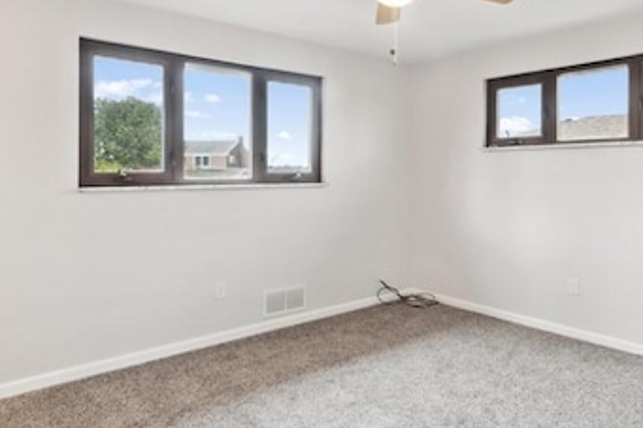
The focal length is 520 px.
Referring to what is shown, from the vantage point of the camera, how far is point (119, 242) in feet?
10.9

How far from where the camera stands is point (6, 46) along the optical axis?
2.86m

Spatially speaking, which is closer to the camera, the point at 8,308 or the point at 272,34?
the point at 8,308

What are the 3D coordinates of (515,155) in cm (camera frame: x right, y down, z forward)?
(157, -47, 400)

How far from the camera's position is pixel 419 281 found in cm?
492

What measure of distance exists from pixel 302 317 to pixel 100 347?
4.84ft

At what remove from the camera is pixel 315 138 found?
169 inches

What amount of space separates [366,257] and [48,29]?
291 centimetres

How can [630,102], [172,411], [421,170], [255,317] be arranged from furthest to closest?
[421,170]
[255,317]
[630,102]
[172,411]

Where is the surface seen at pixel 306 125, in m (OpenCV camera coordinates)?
(-0.11, -0.75, 4.27)

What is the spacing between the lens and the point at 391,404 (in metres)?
2.75

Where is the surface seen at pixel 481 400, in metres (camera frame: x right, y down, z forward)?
(0.86, 0.98, 2.75)

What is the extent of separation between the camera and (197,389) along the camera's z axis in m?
3.01

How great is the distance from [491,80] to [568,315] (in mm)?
1966

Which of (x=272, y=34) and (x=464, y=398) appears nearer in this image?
(x=464, y=398)

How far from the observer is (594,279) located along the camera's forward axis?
11.6 ft

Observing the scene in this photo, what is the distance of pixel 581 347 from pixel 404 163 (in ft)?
7.22

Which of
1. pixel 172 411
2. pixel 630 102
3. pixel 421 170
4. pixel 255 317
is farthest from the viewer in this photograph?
pixel 421 170

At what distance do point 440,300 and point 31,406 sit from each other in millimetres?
3154

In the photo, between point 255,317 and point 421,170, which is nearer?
point 255,317

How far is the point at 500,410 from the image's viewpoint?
2637 mm

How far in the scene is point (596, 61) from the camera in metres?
3.44

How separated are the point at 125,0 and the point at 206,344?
2.30 metres
